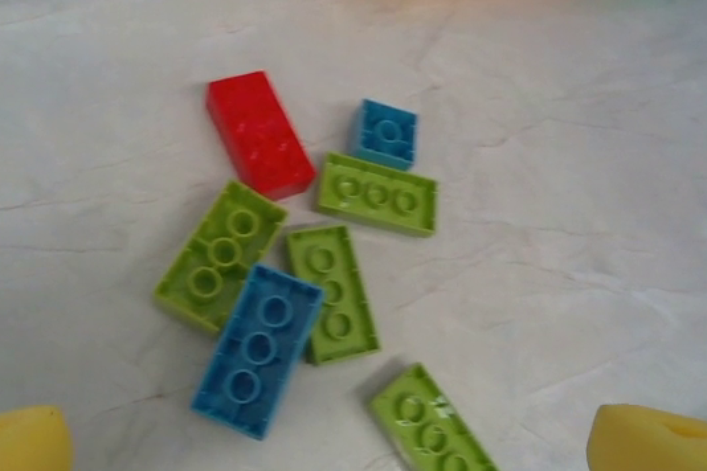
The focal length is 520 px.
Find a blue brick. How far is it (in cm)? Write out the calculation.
Pixel: (269, 327)
Endpoints: (225, 423), (292, 276)
Size in pixels = √((292 − 225)² + (423 − 276)²) = 162 px
Real size ≈ 6.3 cm
Distance = focal length × real size / size in pixels = 520 × 6.3 / 162 = 20.2 cm
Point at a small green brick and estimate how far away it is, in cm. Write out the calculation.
Pixel: (197, 289)
Endpoints: (190, 238), (248, 273)
Size in pixels = √((248 − 190)² + (273 − 238)²) = 68 px
Real size ≈ 2.9 cm
Distance = focal length × real size / size in pixels = 520 × 2.9 / 68 = 22.2 cm
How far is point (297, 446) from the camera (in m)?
0.23
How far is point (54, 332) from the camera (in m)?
0.21
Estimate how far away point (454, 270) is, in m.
0.28
